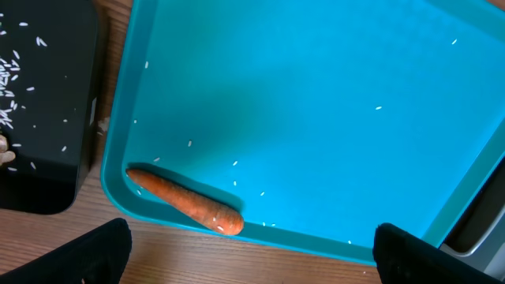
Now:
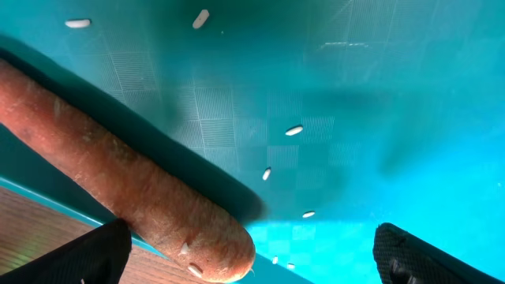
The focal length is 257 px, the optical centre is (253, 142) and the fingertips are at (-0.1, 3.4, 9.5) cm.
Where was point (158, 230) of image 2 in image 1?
[203, 214]
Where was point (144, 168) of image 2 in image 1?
[192, 194]
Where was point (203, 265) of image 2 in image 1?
[223, 225]
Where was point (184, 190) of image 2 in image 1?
[208, 199]
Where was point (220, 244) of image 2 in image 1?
[227, 216]
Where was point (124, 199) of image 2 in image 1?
[189, 205]
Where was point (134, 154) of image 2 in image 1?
[188, 190]
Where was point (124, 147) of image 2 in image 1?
[184, 189]
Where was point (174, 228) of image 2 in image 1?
[208, 212]
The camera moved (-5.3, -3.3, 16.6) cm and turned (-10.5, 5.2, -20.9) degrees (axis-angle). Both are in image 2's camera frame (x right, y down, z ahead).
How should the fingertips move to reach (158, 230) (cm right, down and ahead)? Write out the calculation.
Same point in image 1: (203, 214)
Lens distortion: small
Corrected for the turn = (203, 214) rotated by (10.5, -5.2, 20.9) degrees = (166, 141)
Shift in y = 141 - 230 = -89 px
Pixels from centre = 141 - 142 = -1 px
Depth = (focal length · move down - pixels from centre · move ahead) / shift = (257 · (-3.3) - (-1) · 16.6) / (-89) = (-848.1 - (-16.6)) / (-89) = -831.5 / (-89) = 9.3 cm
Right of the camera = (x - centre x) · depth / focal length = (158 - 253) · 9.3 / 257 = -3.4 cm
Down from the camera = (y - centre y) · depth / focal length = (230 - 142) · 9.3 / 257 = 3.2 cm
Offset = (right, down, depth) - fingertips = (-3.4, 3.2, 9.3) - (-0.1, 3.4, 9.5) = (-3.3, -0.2, -0.2) cm
Would the fingertips close on that exact spot? maybe
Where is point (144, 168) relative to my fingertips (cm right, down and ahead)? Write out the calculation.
Same point in image 1: (192, 194)
Lens distortion: small
Corrected for the turn = (192, 194) rotated by (10.5, -5.2, 20.9) degrees = (162, 118)
Shift in y = 118 - 168 = -50 px
Pixels from centre = 118 - 142 = -24 px
Depth = (focal length · move down - pixels from centre · move ahead) / shift = (257 · (-3.3) - (-24) · 16.6) / (-50) = (-848.1 - (-398.4)) / (-50) = -449.7 / (-50) = 9.0 cm
Right of the camera = (x - centre x) · depth / focal length = (144 - 253) · 9.0 / 257 = -3.8 cm
Down from the camera = (y - centre y) · depth / focal length = (168 - 142) · 9.0 / 257 = 0.9 cm
Offset = (right, down, depth) - fingertips = (-3.8, 0.9, 9.0) - (-0.1, 3.4, 9.5) = (-3.7, -2.5, -0.5) cm
Would the fingertips close on that exact spot? no
